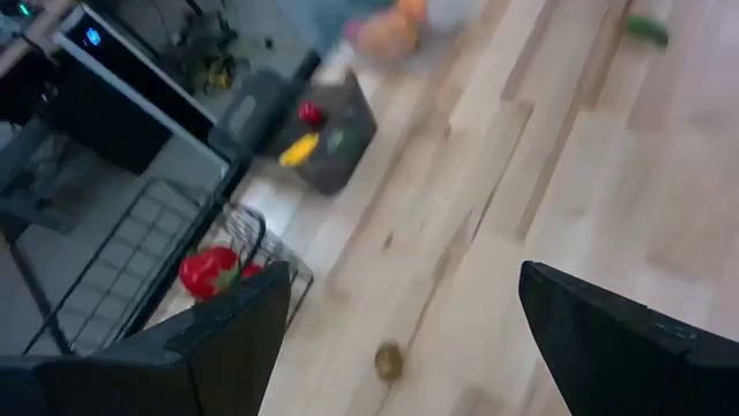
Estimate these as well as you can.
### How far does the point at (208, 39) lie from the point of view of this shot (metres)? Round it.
3.06m

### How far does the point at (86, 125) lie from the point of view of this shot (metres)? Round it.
2.23m

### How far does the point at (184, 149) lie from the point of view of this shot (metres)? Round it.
2.38m

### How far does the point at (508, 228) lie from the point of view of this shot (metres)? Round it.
0.35m

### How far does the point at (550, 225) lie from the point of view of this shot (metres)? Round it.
0.33m

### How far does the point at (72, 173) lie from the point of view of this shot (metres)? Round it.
2.97m

